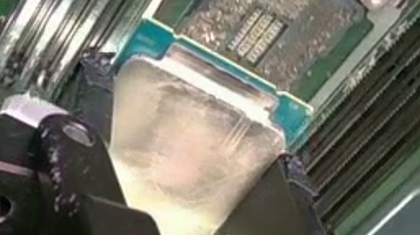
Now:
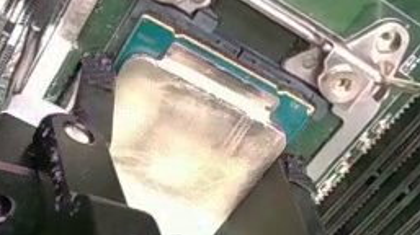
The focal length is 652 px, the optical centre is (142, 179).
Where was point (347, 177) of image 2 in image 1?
[374, 68]
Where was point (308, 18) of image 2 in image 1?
out of view
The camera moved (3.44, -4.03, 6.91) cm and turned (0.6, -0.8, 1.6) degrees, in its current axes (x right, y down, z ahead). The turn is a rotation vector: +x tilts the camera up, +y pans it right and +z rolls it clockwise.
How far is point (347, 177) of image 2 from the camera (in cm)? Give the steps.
Match in image 1: (374, 68)
Lens distortion: small
Without the rotation = (374, 68) rotated by (-0.6, 0.8, -1.6) degrees = (381, 68)
Parallax in y = 68 - 177 = -109 px
Pixels from centre = 68 - 179 = -111 px
Depth = (focal length * move down - pixels from centre * move ahead) / parallax = (652 * (-4.03) - (-111) * 6.91) / (-109) = (-2627.56 - (-767.01)) / (-109) = -1860.55 / (-109) = 17.1 cm
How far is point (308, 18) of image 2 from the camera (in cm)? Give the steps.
Match in image 1: out of view, so can't triangulate
Estimated depth: about 14.2 cm
